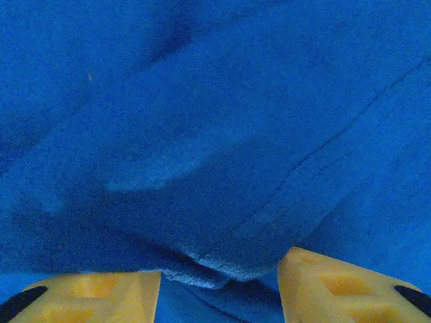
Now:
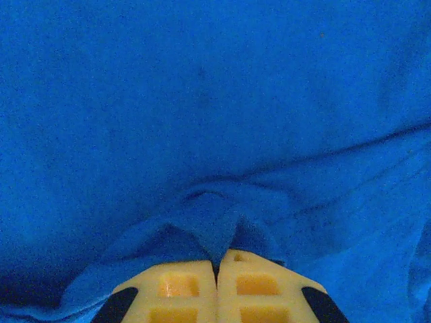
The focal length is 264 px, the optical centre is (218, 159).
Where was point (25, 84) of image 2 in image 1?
out of view
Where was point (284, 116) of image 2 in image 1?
out of view
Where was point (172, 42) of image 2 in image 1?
out of view
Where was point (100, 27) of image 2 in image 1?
out of view
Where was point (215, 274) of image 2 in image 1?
on the gripper
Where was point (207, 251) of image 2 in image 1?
on the gripper
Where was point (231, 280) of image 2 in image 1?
on the gripper
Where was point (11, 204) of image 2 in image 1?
out of view
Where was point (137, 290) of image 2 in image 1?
on the gripper
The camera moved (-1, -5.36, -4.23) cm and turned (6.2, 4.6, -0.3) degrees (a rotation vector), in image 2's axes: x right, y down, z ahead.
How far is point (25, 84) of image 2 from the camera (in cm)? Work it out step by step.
Match in image 1: out of view, so can't triangulate
Depth by eye ≈ 8.9 cm
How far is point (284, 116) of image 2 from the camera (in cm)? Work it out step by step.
Match in image 1: out of view, so can't triangulate
Depth by eye ≈ 10.4 cm
